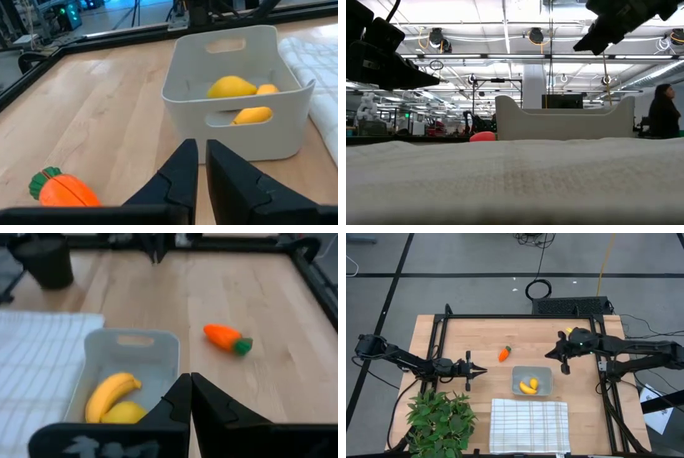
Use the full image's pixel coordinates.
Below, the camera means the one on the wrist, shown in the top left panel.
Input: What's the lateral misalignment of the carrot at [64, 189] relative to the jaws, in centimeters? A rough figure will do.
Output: Left: 11 cm.
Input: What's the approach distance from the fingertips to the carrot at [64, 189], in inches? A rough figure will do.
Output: 4 in.
